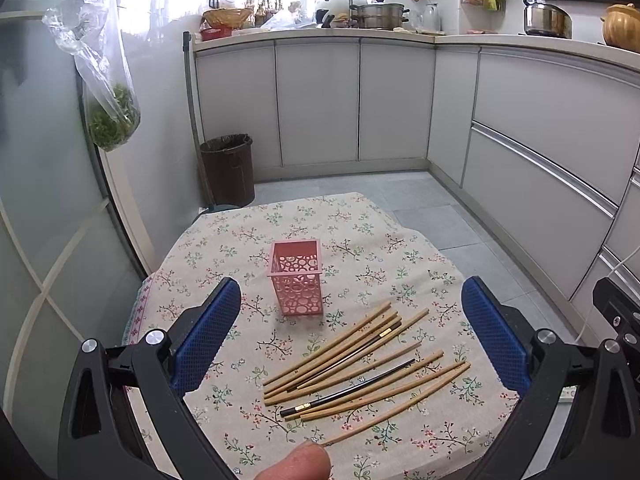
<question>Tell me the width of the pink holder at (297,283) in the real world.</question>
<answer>About 7.1 cm, judging by the image.</answer>
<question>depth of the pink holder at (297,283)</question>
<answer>It's 36.9 cm away.</answer>
